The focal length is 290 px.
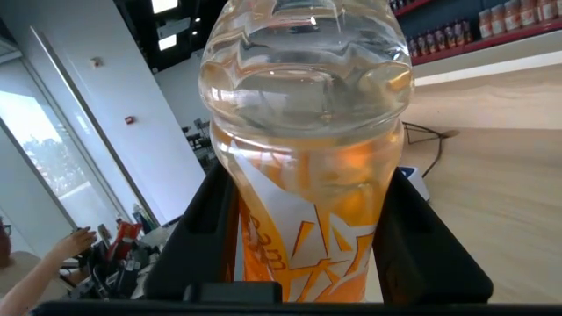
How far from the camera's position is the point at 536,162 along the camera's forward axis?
48.9cm

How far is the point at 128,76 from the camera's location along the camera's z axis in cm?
299.4

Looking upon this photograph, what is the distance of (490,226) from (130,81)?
10.960ft

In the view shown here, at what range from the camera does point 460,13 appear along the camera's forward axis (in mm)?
2016

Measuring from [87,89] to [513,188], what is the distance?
344.9cm

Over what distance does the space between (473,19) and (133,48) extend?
10.104 feet

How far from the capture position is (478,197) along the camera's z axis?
1.571 feet

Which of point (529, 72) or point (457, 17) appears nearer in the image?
point (529, 72)

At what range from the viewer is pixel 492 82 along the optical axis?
0.627m

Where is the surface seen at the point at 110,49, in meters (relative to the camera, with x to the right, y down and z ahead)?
(-1.760, -1.138, 2.915)

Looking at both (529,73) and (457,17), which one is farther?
(457,17)

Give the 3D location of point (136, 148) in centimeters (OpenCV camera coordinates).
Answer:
(-155.4, -11.9, 306.5)

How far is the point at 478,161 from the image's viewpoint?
574 millimetres

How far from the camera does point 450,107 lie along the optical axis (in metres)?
0.765

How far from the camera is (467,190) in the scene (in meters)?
0.507

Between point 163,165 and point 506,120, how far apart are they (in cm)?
312.3
